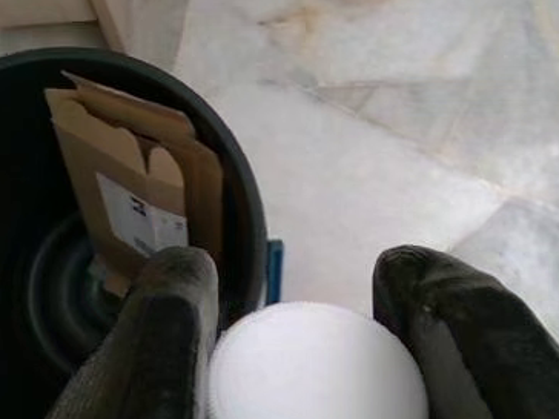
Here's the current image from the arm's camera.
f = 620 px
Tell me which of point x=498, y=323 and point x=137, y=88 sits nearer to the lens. point x=498, y=323
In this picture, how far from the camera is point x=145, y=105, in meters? approximately 0.439m
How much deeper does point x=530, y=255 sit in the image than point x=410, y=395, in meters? approximately 0.647m
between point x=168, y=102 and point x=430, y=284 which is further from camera point x=168, y=102
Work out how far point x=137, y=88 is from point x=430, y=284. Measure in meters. approximately 0.404m
